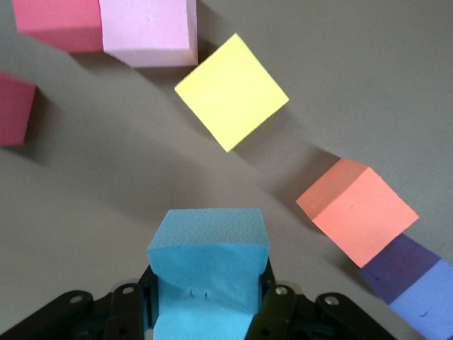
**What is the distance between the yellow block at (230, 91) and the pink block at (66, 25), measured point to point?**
The estimated distance from the pink block at (66, 25) to the yellow block at (230, 91) is 0.126 m.

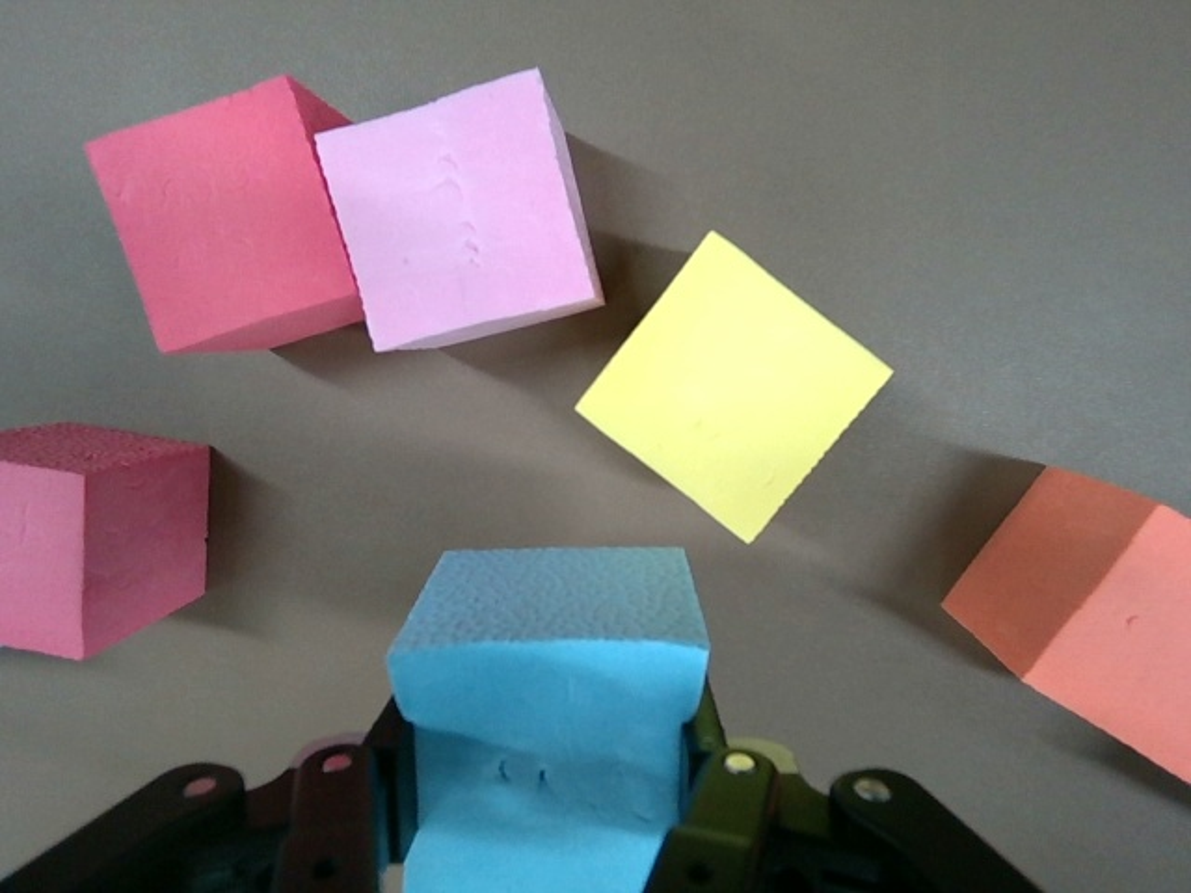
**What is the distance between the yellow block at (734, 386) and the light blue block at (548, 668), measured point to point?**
The estimated distance from the light blue block at (548, 668) to the yellow block at (734, 386) is 0.098 m.

